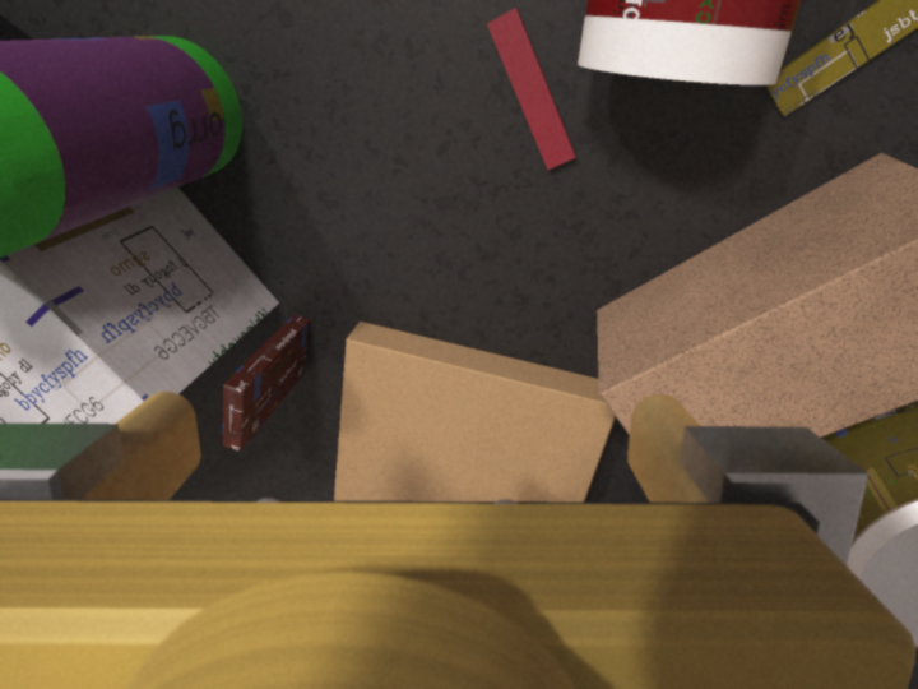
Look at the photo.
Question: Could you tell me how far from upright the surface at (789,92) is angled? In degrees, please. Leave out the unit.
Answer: 90

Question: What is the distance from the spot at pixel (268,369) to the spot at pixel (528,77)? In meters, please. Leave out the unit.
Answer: 0.174

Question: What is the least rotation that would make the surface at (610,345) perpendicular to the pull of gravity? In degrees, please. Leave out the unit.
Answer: 90

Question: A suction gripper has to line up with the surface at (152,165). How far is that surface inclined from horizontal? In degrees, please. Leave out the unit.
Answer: 90

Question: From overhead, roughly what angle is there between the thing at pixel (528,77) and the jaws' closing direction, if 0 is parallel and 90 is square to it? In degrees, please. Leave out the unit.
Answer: 63

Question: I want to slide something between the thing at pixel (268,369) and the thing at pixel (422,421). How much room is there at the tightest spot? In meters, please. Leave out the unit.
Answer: 0.028

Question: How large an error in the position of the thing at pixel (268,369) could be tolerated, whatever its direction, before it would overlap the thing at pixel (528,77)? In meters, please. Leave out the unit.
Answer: 0.149

